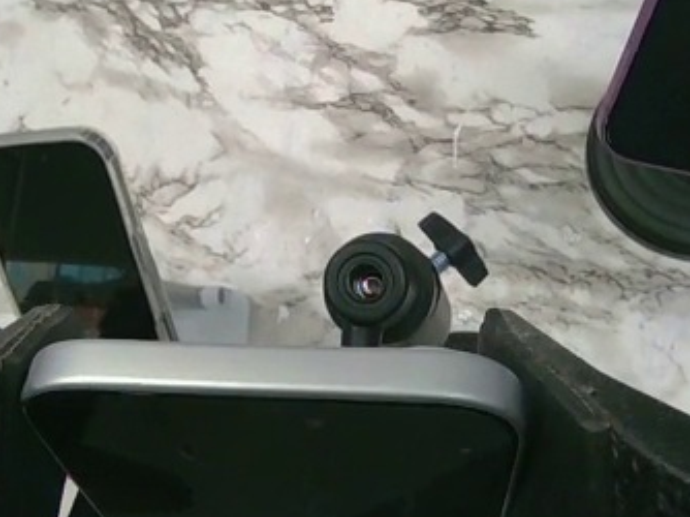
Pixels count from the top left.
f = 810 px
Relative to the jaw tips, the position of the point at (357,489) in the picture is lower.
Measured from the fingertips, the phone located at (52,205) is 220 mm away.
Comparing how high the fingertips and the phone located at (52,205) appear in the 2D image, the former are lower.
